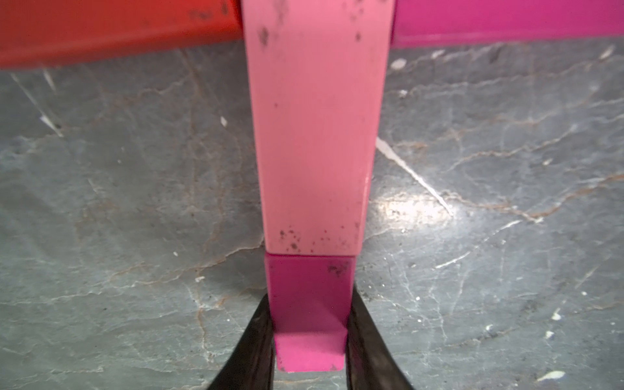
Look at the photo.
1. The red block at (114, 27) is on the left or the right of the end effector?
left
